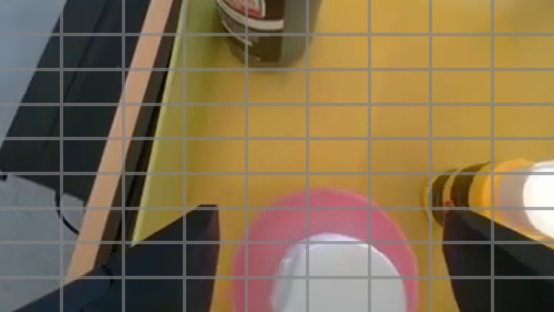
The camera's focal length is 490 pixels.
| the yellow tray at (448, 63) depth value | 27 centimetres |
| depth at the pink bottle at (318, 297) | 10 centimetres |
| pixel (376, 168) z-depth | 27 centimetres |
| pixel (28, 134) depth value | 59 centimetres |
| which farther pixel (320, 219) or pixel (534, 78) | Pixel (534, 78) |
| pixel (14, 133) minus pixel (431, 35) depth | 32 centimetres |
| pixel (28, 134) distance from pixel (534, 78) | 55 centimetres |
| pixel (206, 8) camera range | 23 centimetres |
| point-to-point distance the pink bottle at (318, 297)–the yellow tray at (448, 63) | 21 centimetres |
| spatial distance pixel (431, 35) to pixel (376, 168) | 8 centimetres |
